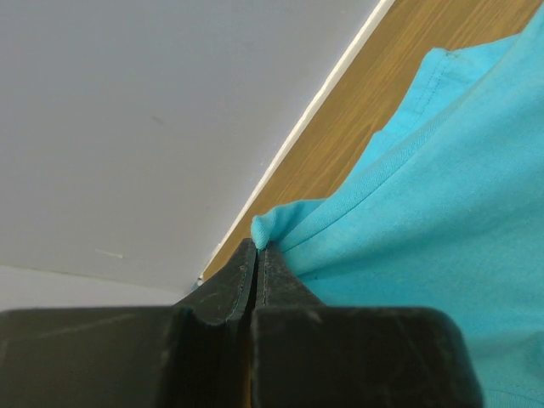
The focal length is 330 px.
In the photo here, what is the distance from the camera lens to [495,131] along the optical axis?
16.1cm

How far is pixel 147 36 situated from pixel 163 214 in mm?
187

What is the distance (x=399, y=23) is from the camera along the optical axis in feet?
0.901

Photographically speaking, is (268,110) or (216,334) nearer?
(216,334)

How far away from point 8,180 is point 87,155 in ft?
0.250

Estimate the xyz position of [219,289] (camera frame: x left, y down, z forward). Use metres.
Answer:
(0.014, 0.021, 0.088)

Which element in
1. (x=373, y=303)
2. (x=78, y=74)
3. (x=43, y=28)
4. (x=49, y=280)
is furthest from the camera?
(x=49, y=280)

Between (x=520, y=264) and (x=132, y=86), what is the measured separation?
31.1 centimetres

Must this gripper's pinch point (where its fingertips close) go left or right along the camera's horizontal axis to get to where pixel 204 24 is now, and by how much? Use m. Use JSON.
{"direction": "left", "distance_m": 0.054}

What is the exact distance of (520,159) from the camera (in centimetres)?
15.5

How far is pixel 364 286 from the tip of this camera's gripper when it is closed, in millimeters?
65

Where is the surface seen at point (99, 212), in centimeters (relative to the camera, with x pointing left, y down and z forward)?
(19.2, 0.5, 36.3)

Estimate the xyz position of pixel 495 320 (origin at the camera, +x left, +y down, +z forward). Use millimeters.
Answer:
(-102, 52, 151)

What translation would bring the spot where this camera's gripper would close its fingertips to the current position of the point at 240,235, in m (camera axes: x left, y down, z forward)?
(0.033, 0.014, 0.229)

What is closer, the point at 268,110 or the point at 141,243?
the point at 268,110

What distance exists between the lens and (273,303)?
77 millimetres

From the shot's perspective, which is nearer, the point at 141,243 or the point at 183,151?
the point at 183,151

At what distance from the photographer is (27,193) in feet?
1.076

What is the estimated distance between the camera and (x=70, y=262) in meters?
0.393

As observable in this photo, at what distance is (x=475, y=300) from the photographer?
15.7 cm

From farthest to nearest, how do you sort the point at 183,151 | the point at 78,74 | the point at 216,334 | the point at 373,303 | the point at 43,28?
1. the point at 183,151
2. the point at 78,74
3. the point at 43,28
4. the point at 373,303
5. the point at 216,334

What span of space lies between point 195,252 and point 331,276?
287 millimetres

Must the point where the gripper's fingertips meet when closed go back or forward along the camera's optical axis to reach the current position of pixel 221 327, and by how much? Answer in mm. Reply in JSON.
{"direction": "back", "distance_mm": 105}

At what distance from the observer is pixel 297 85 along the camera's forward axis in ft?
1.108

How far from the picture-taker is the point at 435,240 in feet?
0.553

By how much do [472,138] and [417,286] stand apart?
0.262ft

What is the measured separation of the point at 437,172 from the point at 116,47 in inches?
10.43
